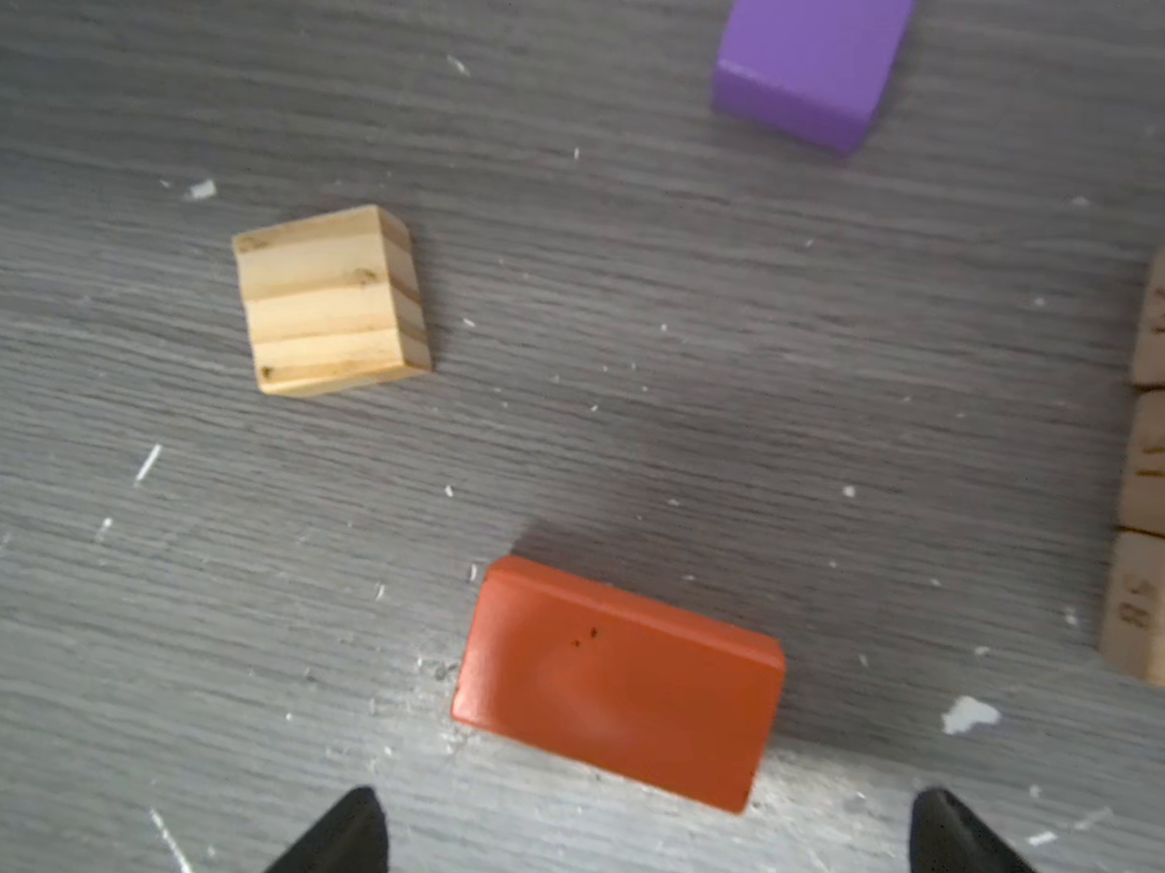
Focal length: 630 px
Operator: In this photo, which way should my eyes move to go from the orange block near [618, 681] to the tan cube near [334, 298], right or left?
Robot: Left
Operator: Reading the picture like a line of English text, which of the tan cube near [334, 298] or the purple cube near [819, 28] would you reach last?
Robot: The purple cube
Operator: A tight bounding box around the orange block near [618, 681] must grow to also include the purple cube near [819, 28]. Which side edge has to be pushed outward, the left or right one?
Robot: Right
